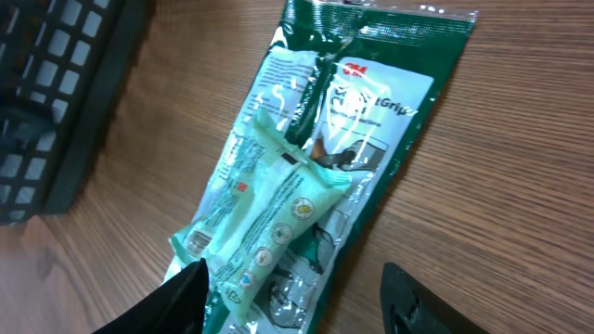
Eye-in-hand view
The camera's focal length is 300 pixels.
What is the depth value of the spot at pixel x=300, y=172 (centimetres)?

About 17.3 centimetres.

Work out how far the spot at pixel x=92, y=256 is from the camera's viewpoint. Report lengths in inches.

About 13.4 inches.

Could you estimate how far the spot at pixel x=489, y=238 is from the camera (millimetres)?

About 151 millimetres.

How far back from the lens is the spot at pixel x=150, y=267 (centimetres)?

About 28.3 centimetres.

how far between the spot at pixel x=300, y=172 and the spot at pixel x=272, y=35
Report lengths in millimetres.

About 146 millimetres.

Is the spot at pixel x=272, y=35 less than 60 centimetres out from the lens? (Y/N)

Y.

